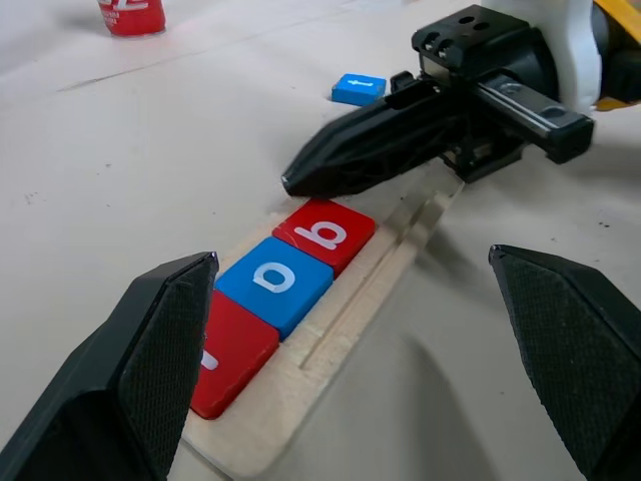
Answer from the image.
Measured from the camera, the surface at (215, 206) is 18 cm away.
As the crow flies, the surface at (597, 105) to the surface at (157, 23) is 36 cm.
The vector from the surface at (253, 261) to the surface at (528, 70) has a length of 12 cm.
From where the picture was taken, the surface at (157, 23) is about 36 cm away.
In the real scene, the surface at (215, 206) and the surface at (275, 241) are separated by 5 cm, point to point.
In this image, the depth of the surface at (275, 241) is roughly 15 cm.
The surface at (197, 227) is at a depth of 17 cm.
